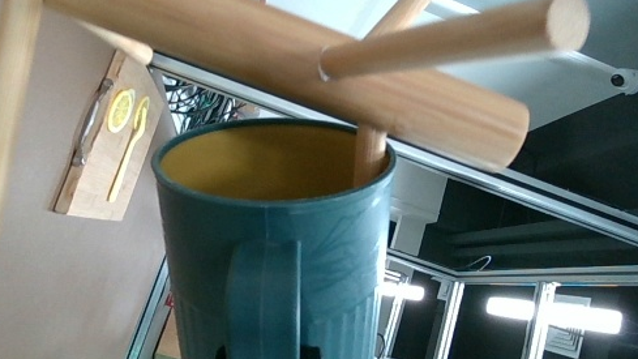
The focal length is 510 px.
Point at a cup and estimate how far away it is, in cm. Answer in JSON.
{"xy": [270, 243], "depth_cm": 13.4}
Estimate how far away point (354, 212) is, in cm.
13.9
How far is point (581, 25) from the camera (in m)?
0.081
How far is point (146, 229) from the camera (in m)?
1.348
